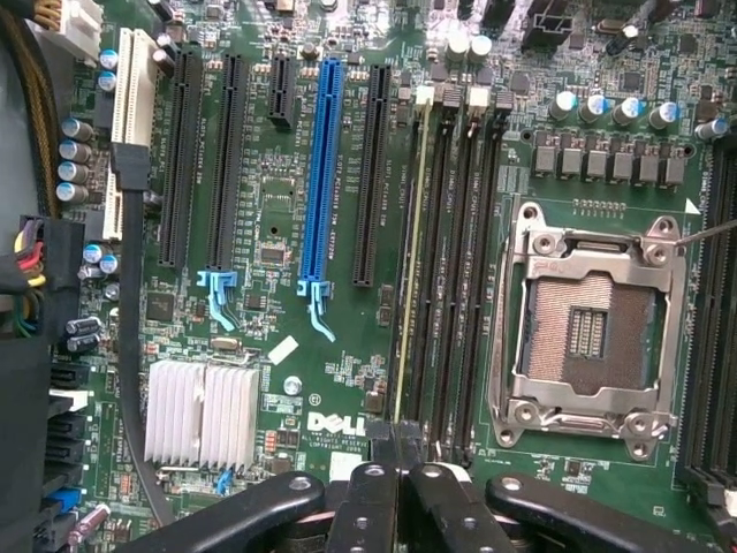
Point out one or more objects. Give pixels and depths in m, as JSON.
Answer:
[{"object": "ram stick", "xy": [407, 266], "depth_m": 0.191}, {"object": "empty processor socket", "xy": [587, 327], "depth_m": 0.187}]

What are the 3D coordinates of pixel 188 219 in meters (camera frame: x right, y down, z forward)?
(-0.077, -0.027, 0.195)

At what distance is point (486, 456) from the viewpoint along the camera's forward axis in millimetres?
193

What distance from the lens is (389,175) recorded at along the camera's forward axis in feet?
0.631

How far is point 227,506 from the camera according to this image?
90 mm

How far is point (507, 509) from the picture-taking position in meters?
0.095

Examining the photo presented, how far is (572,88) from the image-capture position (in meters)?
0.187

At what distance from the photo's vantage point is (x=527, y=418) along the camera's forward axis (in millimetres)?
187

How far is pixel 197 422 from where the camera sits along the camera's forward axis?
189mm

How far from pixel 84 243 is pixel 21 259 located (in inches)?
1.82

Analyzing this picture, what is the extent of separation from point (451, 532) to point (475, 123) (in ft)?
0.485

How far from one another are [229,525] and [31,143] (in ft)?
0.615

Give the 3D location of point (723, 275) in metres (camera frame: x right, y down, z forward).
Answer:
(0.149, -0.003, 0.187)

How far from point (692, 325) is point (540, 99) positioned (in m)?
0.114

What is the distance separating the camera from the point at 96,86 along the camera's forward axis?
0.197 metres
